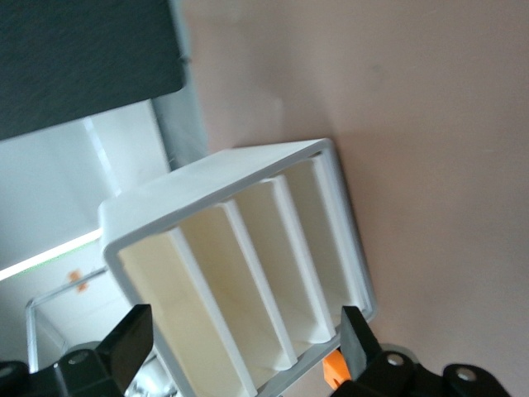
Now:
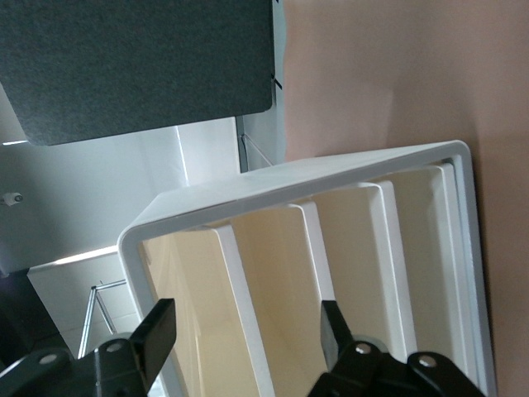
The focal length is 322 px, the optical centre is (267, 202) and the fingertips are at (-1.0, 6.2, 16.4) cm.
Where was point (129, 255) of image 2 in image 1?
[112, 264]
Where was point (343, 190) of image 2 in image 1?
[252, 187]
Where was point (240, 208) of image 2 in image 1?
[184, 215]
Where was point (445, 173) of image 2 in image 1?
[320, 161]
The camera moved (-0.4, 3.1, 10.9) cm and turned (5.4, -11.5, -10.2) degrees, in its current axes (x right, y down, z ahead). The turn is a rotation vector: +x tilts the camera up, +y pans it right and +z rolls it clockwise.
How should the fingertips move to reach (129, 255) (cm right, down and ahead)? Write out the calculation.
In image 1: (112, 264)
Lens distortion: small
With the camera's turn undone = (112, 264) rotated by (-5.4, 11.5, 10.2) degrees = (173, 269)
Shift in x = 173 - 129 = 44 px
Pixels from centre = 173 - 267 = -94 px
Depth = (focal length * move right - pixels from centre * move ahead) / shift = (322 * (-0.4) - (-94) * 10.9) / 44 = (-128.8 - (-1024.6)) / 44 = 895.8 / 44 = 20.4 cm
Right of the camera = (x - centre x) * depth / focal length = (129 - 267) * 20.4 / 322 = -8.7 cm
Down from the camera = (y - centre y) * depth / focal length = (255 - 202) * 20.4 / 322 = 3.4 cm
Offset = (right, down, depth) - fingertips = (-8.7, 3.4, 20.4) - (-1.0, 6.2, 16.4) = (-7.7, -2.8, 4.0) cm
Between the fingers? no
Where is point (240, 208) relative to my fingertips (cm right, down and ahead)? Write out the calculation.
In image 1: (184, 215)
Lens distortion: small
With the camera's turn undone = (184, 215) rotated by (-5.4, 11.5, 10.2) degrees = (246, 236)
Shift in y = 236 - 208 = 28 px
Pixels from centre = 236 - 202 = 34 px
Depth = (focal length * move down - pixels from centre * move ahead) / shift = (322 * 3.1 - 34 * 10.9) / 28 = (998.2 - 370.6) / 28 = 627.6 / 28 = 22.4 cm
Right of the camera = (x - centre x) * depth / focal length = (240 - 267) * 22.4 / 322 = -1.9 cm
Down from the camera = (y - centre y) * depth / focal length = (208 - 202) * 22.4 / 322 = 0.4 cm
Offset = (right, down, depth) - fingertips = (-1.9, 0.4, 22.4) - (-1.0, 6.2, 16.4) = (-0.9, -5.8, 6.0) cm
Between the fingers? no
